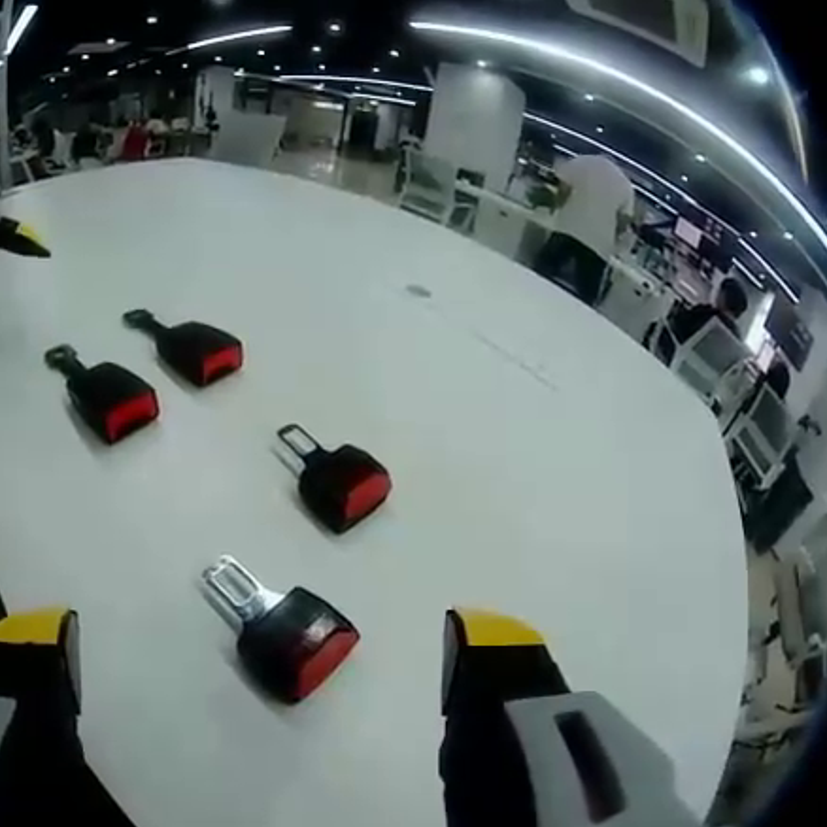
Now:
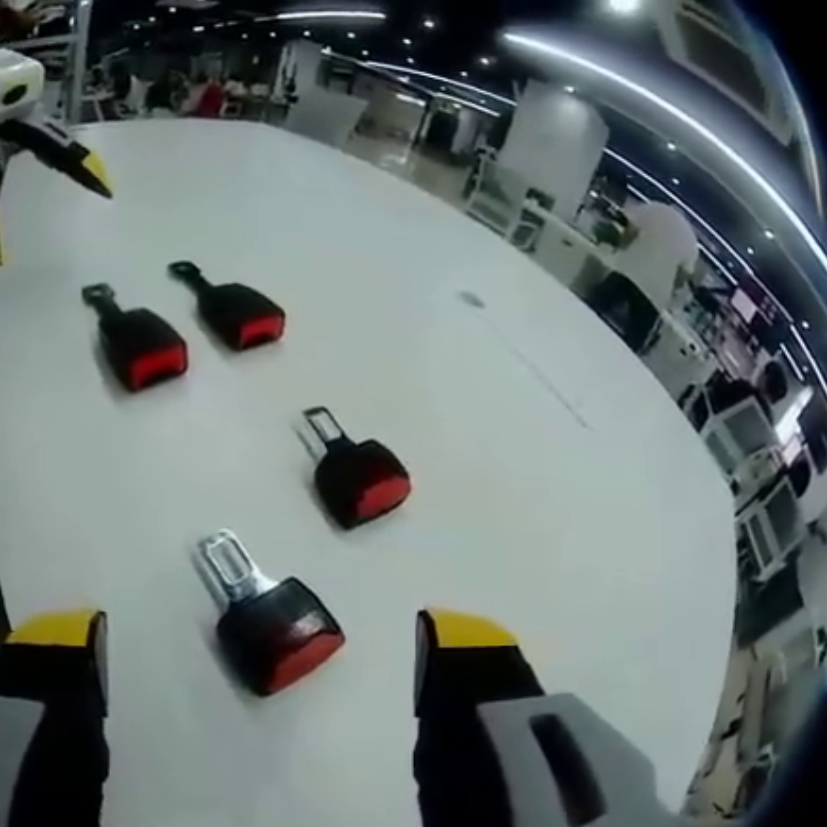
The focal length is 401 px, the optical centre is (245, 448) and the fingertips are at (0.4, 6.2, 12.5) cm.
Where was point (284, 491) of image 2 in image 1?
[271, 509]
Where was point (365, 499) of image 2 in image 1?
[350, 502]
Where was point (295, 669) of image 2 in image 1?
[317, 673]
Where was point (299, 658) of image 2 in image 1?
[318, 661]
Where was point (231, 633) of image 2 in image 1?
[249, 651]
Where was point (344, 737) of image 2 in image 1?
[376, 728]
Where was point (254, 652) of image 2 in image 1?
[273, 664]
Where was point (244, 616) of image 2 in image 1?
[258, 633]
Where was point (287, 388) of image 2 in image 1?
[257, 412]
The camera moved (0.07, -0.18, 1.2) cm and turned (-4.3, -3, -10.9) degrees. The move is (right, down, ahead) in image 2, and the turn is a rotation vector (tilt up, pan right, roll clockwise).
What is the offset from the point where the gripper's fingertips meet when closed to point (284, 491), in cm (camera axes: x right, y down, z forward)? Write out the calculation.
Same point in image 1: (271, 509)
Lens distortion: small
Without the rotation = (271, 509) rotated by (4.3, 3, 10.9) degrees = (283, 485)
Shift in y = 485 - 491 = -6 px, too small to triangulate
Depth by eye ≈ 25.8 cm
Right of the camera = (x - centre x) · depth / focal length = (284 - 245) · 25.8 / 401 = 2.5 cm
Down from the camera = (y - centre y) · depth / focal length = (491 - 448) · 25.8 / 401 = 2.8 cm
Offset = (right, down, depth) - fingertips = (2.5, 2.8, 25.8) - (0.4, 6.2, 12.5) = (2.1, -3.4, 13.3) cm
If I closed now, would that point be between the fingertips? no
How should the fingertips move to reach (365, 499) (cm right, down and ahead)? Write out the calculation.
Same point in image 1: (350, 502)
Lens distortion: small
Without the rotation = (350, 502) rotated by (4.3, 3, 10.9) degrees = (362, 493)
Shift in y = 493 - 499 = -6 px, too small to triangulate
Depth by eye ≈ 23.5 cm
Right of the camera ≈ 7.3 cm
Down from the camera ≈ 3.1 cm
Offset = (right, down, depth) - fingertips = (7.3, 3.1, 23.5) - (0.4, 6.2, 12.5) = (6.9, -3.1, 11.0) cm
If I closed now, would that point be between the fingertips? no
